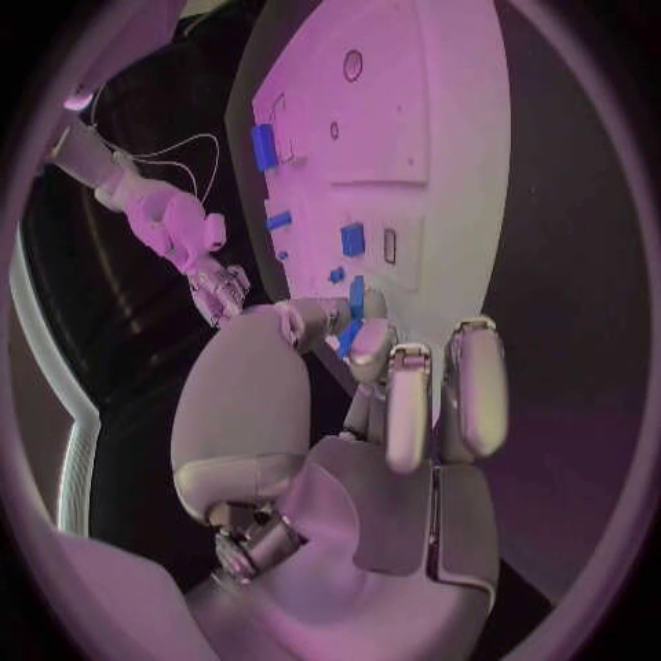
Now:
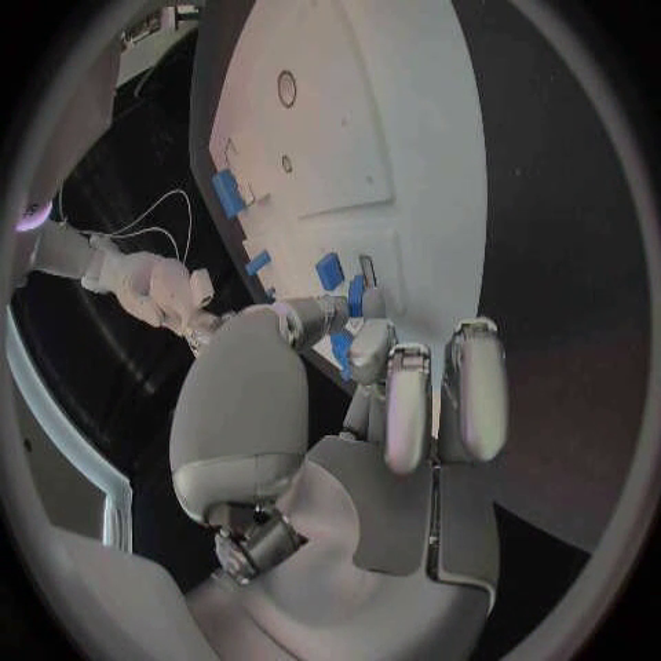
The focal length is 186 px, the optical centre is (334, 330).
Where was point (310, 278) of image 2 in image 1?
[330, 243]
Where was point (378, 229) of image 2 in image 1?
[407, 208]
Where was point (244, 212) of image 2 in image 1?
[276, 169]
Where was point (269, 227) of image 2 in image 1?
[298, 189]
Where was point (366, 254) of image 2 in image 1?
[392, 228]
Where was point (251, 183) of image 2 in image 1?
[293, 142]
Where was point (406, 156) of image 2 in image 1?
[445, 152]
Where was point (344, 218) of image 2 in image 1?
[378, 193]
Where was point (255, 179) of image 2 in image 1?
[298, 138]
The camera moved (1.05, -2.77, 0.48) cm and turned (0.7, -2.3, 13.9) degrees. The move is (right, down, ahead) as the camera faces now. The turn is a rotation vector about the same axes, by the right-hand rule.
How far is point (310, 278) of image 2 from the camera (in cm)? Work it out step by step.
In image 1: (330, 243)
Lens distortion: too large to triangulate
Estimated depth: about 21.6 cm
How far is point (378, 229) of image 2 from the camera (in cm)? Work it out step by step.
In image 1: (407, 208)
Lens distortion: too large to triangulate
Estimated depth: about 11.2 cm
